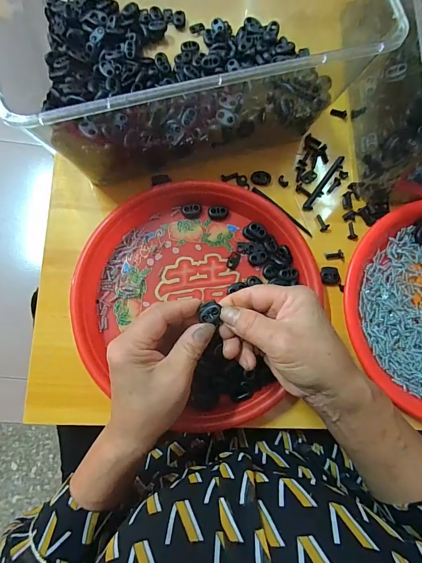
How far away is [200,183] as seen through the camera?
34.3 centimetres

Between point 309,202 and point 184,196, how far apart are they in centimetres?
13.8

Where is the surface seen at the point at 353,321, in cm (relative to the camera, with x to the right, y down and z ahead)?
(14.3, 4.1, 33.4)

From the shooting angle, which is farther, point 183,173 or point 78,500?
point 183,173

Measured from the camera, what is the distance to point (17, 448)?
0.780m

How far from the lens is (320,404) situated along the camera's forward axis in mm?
256

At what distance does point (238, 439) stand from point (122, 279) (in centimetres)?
20.5

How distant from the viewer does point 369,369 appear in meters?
0.328

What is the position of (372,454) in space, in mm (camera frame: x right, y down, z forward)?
(129, 138, 265)

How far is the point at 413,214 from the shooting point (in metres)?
0.357

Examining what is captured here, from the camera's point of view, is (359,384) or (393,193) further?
(393,193)

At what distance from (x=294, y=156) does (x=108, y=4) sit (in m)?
0.280

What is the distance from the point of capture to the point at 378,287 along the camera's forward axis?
0.351 metres

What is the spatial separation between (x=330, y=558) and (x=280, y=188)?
1.044ft

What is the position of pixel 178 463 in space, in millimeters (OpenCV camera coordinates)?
(-32, 180, 330)

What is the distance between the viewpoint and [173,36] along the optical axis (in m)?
0.394

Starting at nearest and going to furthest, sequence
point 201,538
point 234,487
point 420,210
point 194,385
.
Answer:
point 201,538
point 234,487
point 194,385
point 420,210

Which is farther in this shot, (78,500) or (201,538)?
(78,500)

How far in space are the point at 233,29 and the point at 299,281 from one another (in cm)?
31.2

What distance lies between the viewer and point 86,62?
0.340 metres

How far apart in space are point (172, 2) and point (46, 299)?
37.9 centimetres

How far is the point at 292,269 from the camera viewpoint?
341 mm

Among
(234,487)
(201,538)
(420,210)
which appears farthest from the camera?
(420,210)
